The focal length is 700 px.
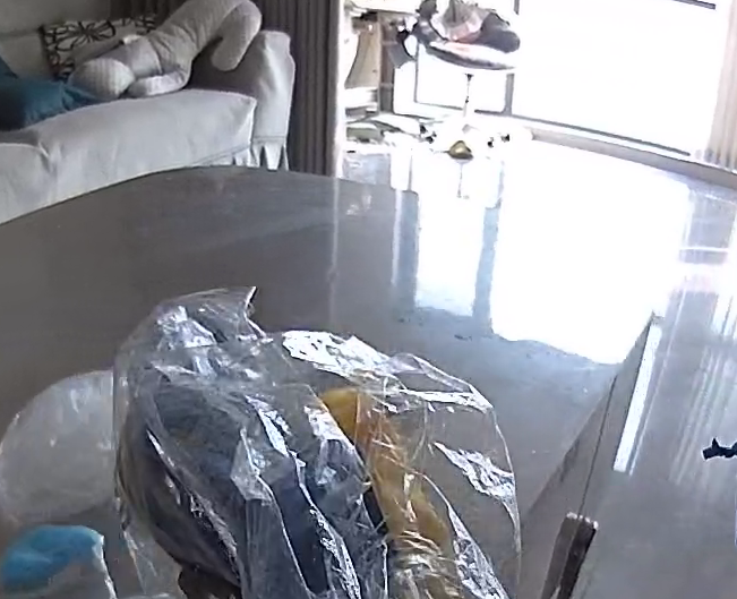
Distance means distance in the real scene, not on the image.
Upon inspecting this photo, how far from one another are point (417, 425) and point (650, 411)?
1203 mm

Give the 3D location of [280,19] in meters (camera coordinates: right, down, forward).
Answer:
(-0.296, -0.983, 2.273)

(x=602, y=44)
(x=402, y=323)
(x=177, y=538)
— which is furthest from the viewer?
(x=602, y=44)

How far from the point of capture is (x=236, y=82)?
2040mm

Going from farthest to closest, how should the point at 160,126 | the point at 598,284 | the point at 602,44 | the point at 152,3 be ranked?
the point at 602,44 > the point at 152,3 > the point at 160,126 > the point at 598,284

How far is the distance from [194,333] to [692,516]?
97.8 cm

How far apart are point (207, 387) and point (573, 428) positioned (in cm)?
29.1

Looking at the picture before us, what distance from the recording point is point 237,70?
2035 mm

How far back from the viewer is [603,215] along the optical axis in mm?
2484

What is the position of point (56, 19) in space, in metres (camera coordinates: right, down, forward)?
(-1.029, -1.015, 2.087)

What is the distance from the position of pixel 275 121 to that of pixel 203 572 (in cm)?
215.7

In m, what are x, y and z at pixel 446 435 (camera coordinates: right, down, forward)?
(0.013, 0.023, 0.118)

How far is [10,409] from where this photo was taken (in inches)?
14.53

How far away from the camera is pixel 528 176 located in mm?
3026

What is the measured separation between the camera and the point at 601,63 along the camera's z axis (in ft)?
11.986

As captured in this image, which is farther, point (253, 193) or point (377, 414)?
point (253, 193)

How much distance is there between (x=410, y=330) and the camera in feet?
1.545

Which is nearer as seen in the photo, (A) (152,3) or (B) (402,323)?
(B) (402,323)

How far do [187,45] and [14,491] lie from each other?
1959 millimetres

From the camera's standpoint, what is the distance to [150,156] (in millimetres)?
1695

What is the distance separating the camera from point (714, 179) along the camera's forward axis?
343.2 cm

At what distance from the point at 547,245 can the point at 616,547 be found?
44.6cm

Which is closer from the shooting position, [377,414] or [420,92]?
[377,414]
